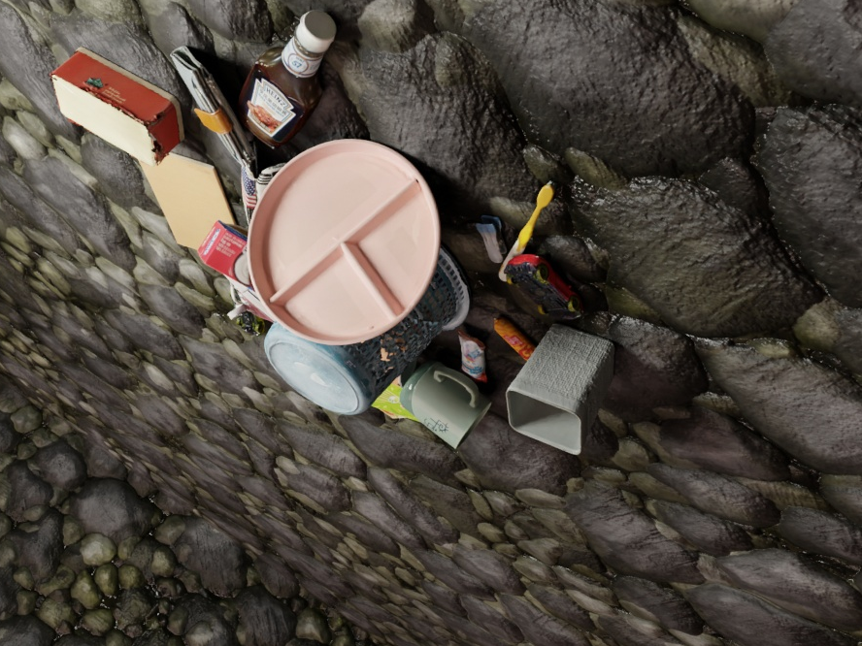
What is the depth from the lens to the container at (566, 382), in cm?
102.8
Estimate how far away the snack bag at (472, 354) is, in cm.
118.0
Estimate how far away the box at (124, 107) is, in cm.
116.4
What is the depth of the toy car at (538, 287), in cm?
98.0
